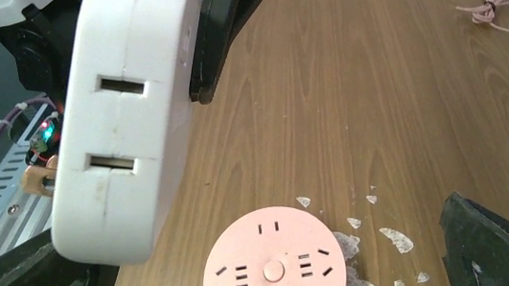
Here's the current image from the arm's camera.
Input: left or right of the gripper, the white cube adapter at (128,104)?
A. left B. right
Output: A
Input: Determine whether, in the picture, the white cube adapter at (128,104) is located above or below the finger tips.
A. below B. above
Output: B
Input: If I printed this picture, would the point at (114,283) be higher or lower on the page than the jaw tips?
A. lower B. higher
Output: A
